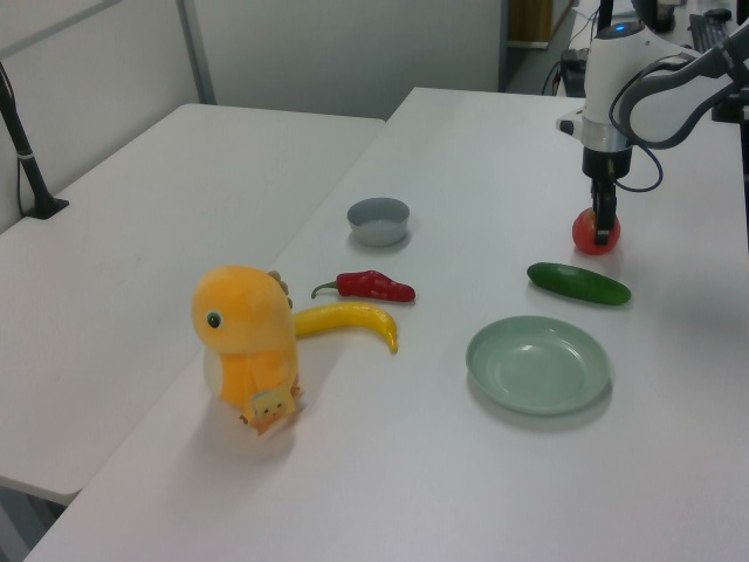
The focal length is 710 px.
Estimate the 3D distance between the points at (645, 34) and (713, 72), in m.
0.147
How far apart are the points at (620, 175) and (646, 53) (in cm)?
19.8
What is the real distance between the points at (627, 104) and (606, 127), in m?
0.107
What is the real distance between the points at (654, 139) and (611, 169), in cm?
16.2
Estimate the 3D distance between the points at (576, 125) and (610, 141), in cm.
6.6
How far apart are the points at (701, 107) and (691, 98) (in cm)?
1.8
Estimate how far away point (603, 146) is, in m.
1.105
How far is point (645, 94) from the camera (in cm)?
95.1
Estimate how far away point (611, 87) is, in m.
1.044
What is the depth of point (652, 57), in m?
1.018
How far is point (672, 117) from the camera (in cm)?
94.1
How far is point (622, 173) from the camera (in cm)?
113.9
